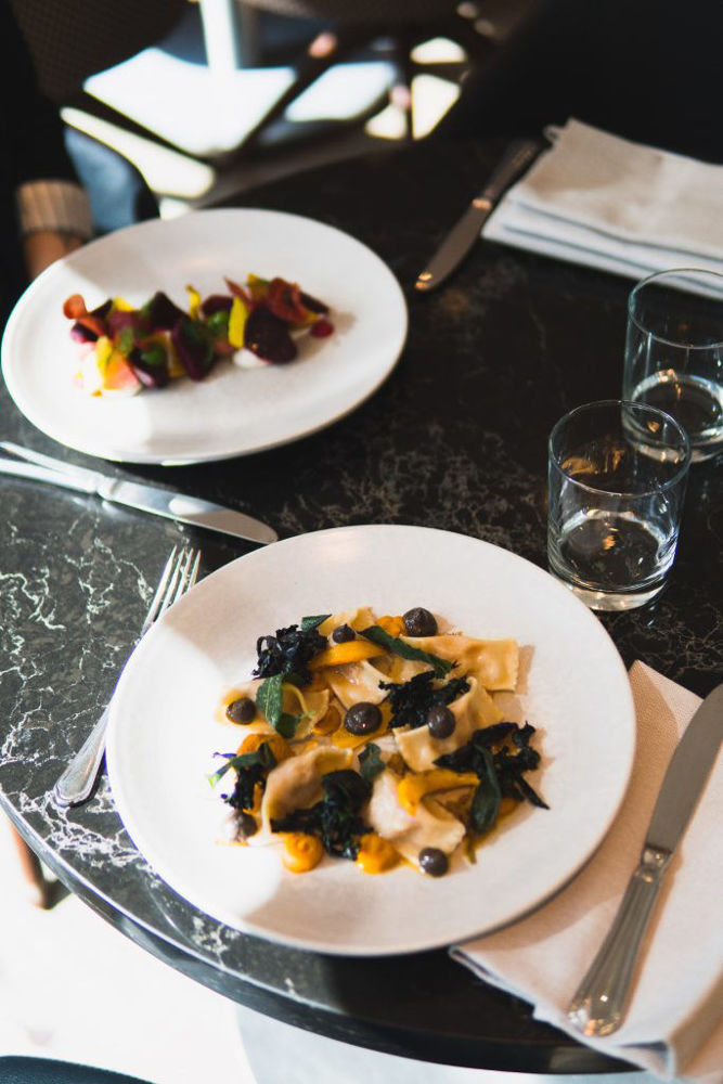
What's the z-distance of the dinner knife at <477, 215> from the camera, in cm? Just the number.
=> 120.7
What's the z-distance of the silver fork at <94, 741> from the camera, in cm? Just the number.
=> 87.4
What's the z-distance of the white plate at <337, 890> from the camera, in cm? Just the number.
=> 78.4
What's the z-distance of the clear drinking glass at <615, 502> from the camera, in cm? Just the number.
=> 94.6
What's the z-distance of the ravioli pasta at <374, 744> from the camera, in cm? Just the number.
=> 82.9
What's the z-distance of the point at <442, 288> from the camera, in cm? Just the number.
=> 116.1
